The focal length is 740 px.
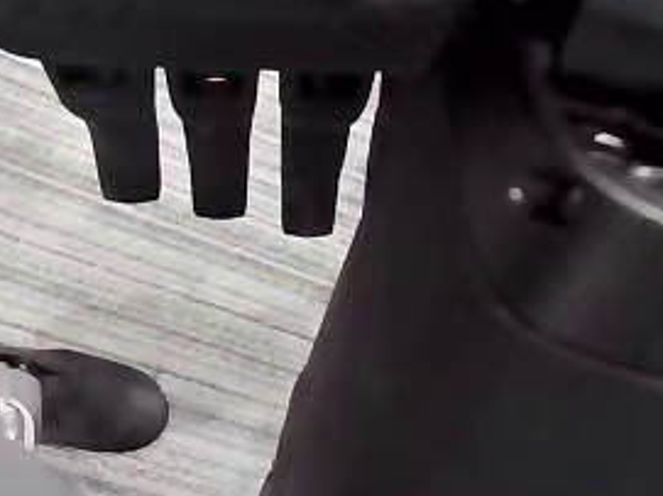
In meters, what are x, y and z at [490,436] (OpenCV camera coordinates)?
(0.018, 0.021, 0.082)

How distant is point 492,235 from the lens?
68mm

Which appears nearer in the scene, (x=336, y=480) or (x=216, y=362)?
(x=336, y=480)

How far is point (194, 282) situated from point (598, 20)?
57.3 centimetres

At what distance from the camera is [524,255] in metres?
0.066

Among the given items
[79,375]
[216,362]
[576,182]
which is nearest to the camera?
[576,182]

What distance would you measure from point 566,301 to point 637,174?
1.3 cm

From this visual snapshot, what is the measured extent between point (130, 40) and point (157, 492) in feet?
1.891

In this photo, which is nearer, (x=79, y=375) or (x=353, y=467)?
(x=353, y=467)

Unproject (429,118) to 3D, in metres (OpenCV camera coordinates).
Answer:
(0.010, -0.013, 0.074)

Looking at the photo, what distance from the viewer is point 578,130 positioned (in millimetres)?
62

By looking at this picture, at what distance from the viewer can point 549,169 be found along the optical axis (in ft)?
0.204

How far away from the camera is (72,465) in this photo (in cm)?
56.4

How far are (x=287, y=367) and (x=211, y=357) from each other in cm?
6.8

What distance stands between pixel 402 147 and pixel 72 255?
54.6 centimetres

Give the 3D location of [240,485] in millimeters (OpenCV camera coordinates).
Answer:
(-78, 204, 611)

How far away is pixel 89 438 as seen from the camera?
1.817 feet

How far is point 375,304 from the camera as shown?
0.087 m

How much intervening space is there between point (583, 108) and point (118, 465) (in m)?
0.582

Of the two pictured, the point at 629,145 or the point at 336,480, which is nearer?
the point at 629,145

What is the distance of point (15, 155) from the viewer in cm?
57.4

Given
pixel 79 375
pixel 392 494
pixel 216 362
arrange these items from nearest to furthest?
1. pixel 392 494
2. pixel 79 375
3. pixel 216 362

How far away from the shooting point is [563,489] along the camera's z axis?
0.084 m
